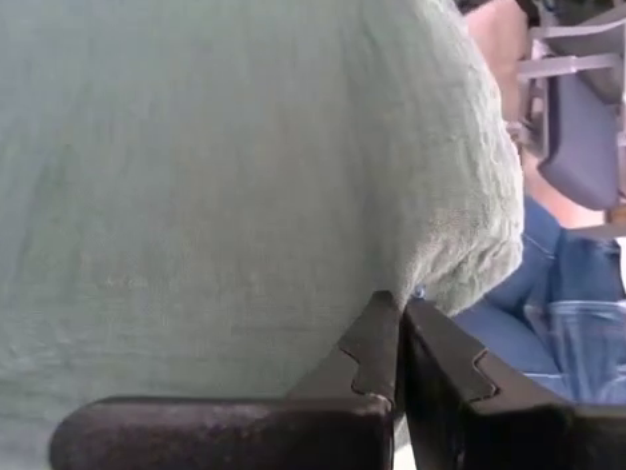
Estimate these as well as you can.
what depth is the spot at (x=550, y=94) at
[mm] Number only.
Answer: 1267
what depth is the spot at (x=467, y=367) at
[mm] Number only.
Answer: 65
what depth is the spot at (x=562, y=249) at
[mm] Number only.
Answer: 661
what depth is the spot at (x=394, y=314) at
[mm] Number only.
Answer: 90
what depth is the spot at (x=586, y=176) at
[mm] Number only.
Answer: 1306
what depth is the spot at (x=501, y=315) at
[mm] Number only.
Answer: 612
